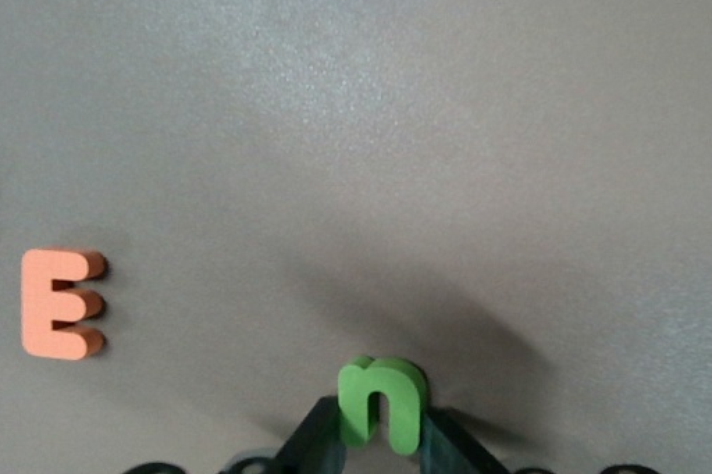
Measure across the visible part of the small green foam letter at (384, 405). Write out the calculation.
True size ≈ 2.3 cm
Edges: (337, 402), (423, 408)
Apparent size = √((423 − 337)² + (408 − 402)²) = 86 px
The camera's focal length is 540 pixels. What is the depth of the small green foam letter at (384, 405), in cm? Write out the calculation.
Distance from the camera = focal length × true size ÷ apparent size = 540 × 2.3 ÷ 86 = 14.4 cm
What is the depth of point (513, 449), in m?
0.150
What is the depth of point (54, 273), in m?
0.150
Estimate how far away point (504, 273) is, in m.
0.146
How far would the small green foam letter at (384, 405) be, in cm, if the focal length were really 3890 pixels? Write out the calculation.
Distance from the camera = focal length × true size ÷ apparent size = 3890 × 2.3 ÷ 86 = 104.0 cm
